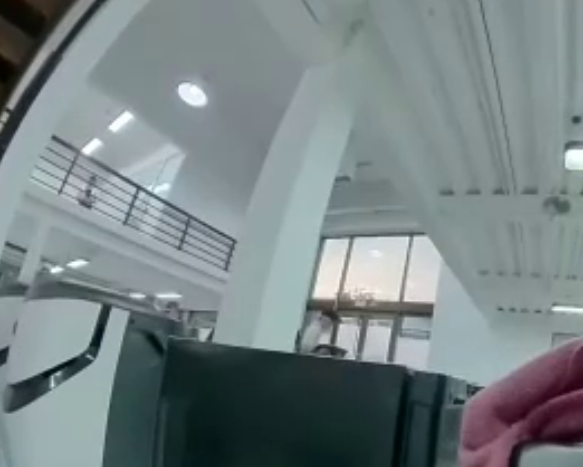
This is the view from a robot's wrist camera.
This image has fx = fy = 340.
the surface at (427, 128) depth from viewpoint (feet): 8
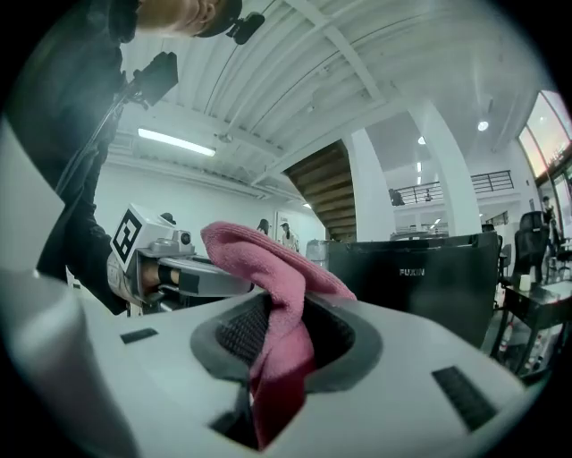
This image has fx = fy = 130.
the surface at (355, 289) depth from viewpoint (feet): 1
